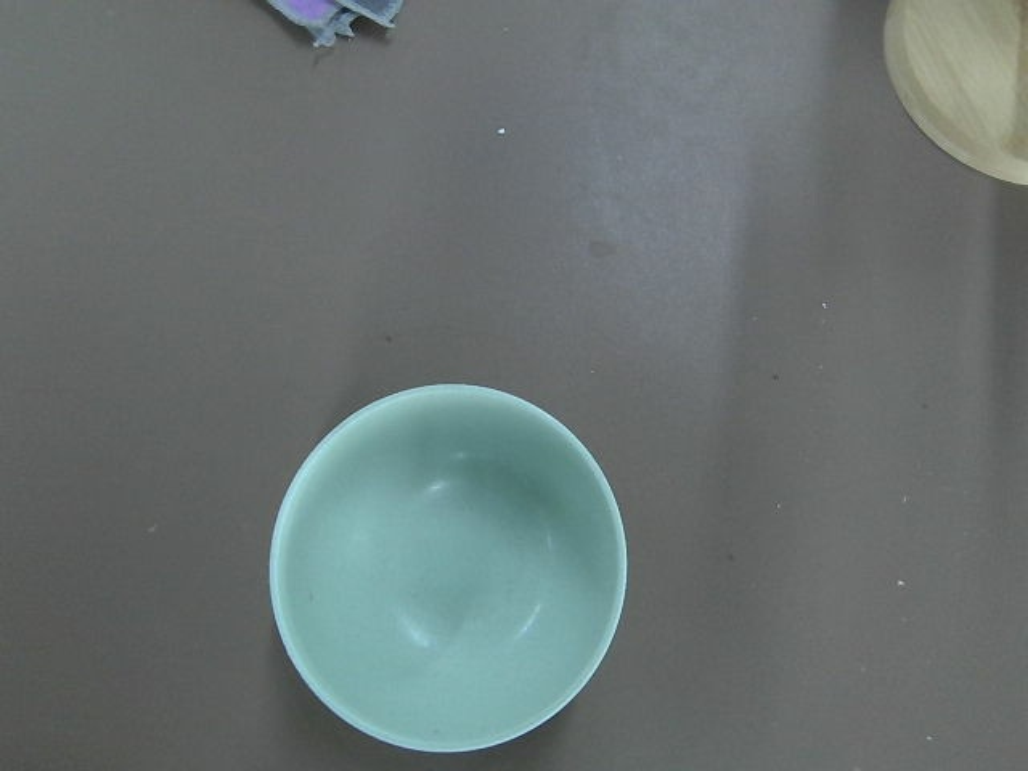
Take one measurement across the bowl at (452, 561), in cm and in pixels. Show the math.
Physical span ≈ 13.4 cm
Edges: (270, 568), (625, 568)
Span in pixels = 625 - 270 = 355 px
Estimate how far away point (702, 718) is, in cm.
31.8
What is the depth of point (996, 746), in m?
0.313
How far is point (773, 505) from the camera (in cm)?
33.7
